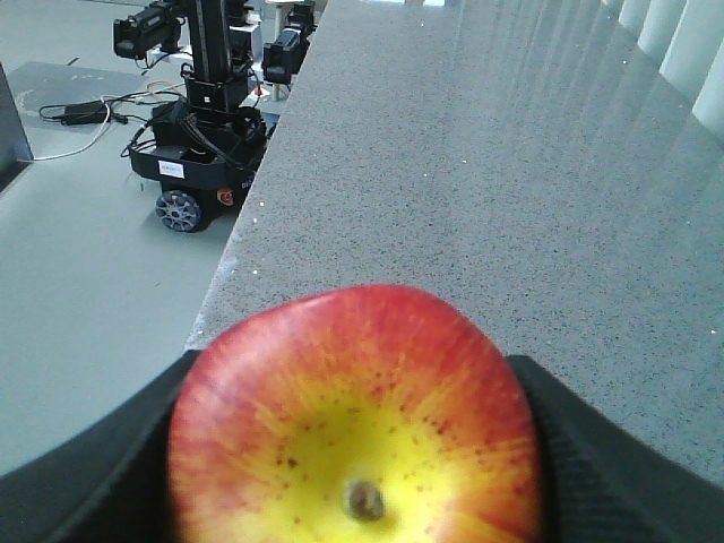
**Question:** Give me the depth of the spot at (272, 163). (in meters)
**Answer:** The camera is 0.730 m from the spot at (272, 163).

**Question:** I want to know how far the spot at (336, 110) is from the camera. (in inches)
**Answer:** Somewhere near 33.9 in.

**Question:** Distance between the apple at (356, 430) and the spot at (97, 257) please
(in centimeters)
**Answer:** Estimated: 192.5 cm.

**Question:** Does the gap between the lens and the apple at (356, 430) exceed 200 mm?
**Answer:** no

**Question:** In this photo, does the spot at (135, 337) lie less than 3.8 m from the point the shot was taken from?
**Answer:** yes

